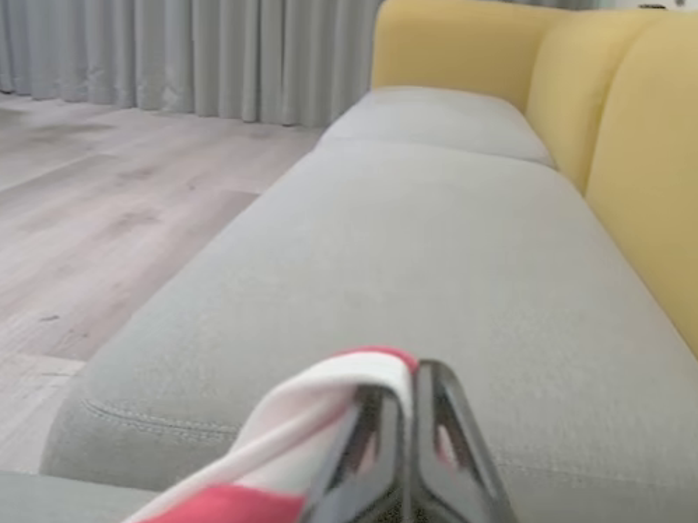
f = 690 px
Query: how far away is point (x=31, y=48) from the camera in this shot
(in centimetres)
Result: 367.0
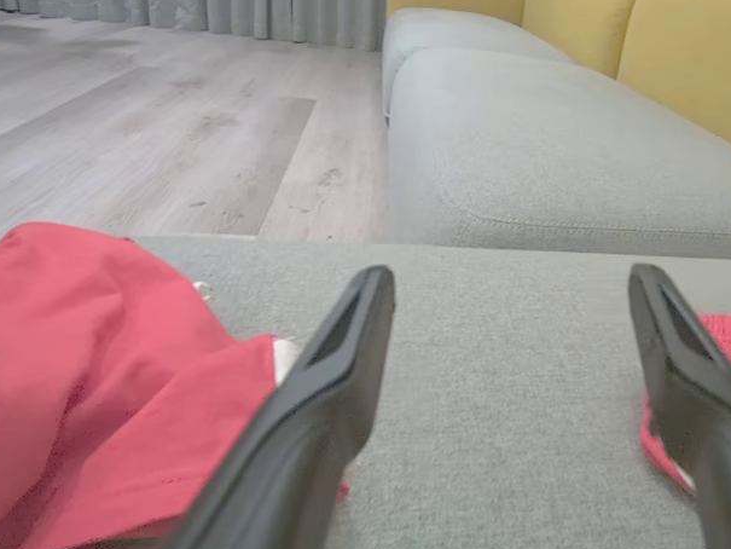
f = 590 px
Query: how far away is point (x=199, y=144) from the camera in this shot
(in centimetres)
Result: 176.7
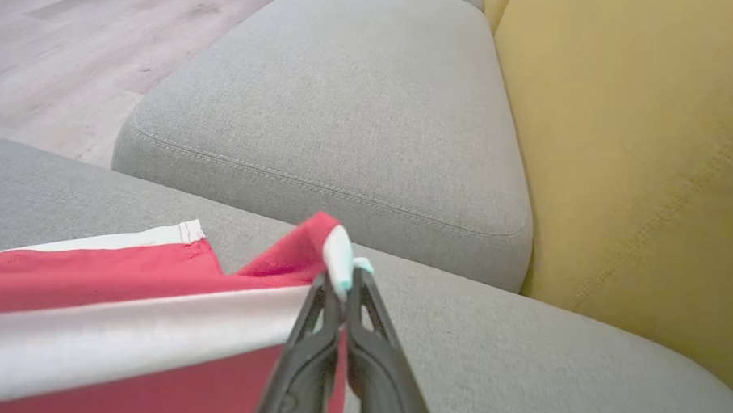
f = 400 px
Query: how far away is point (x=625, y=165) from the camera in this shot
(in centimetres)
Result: 43.8
